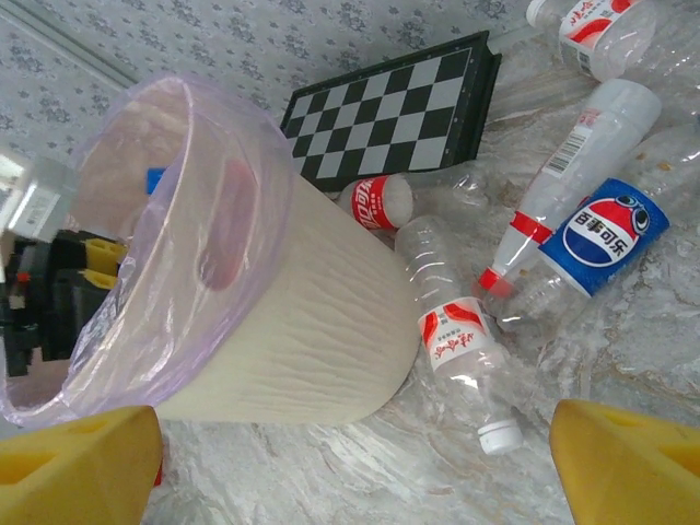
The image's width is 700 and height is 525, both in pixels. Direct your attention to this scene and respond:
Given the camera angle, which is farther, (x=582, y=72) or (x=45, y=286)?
(x=582, y=72)

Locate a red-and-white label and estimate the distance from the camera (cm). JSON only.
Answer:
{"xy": [457, 333], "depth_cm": 35.6}

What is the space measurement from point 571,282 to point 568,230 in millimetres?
41

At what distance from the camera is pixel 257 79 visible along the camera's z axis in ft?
2.489

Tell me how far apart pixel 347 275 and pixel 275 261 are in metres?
0.083

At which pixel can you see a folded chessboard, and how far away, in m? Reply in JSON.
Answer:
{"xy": [394, 104], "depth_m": 0.551}

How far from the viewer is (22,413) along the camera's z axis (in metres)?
0.262

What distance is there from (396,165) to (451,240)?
12.8cm

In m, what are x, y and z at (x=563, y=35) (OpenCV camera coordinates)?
(0.203, -0.218, 0.405)

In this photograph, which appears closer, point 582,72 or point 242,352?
point 242,352

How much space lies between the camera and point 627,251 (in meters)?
0.317

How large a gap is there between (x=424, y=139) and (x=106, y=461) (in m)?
0.472

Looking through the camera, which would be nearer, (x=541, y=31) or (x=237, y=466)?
(x=541, y=31)

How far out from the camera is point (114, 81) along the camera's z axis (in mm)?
815

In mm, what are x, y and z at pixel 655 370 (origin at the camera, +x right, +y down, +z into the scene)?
(225, 79, 313)

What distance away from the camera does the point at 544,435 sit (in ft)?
1.129

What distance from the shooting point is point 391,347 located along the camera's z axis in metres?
0.402

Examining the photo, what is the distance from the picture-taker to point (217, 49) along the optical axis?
70.9cm

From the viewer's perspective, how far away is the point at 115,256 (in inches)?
12.76
